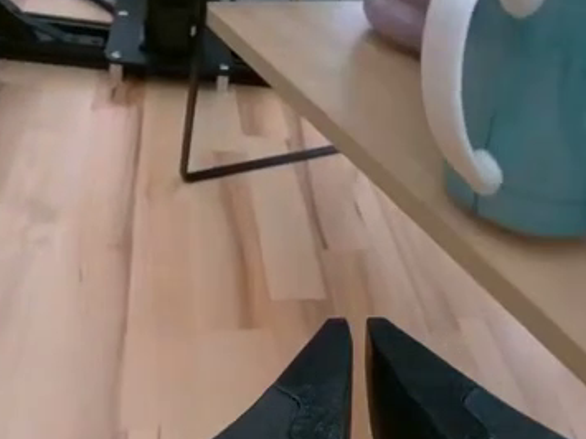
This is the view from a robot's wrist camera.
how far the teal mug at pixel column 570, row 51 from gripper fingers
around 0.131 m

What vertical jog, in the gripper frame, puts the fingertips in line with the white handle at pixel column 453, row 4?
0.068 m up

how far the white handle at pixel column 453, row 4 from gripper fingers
around 0.113 m

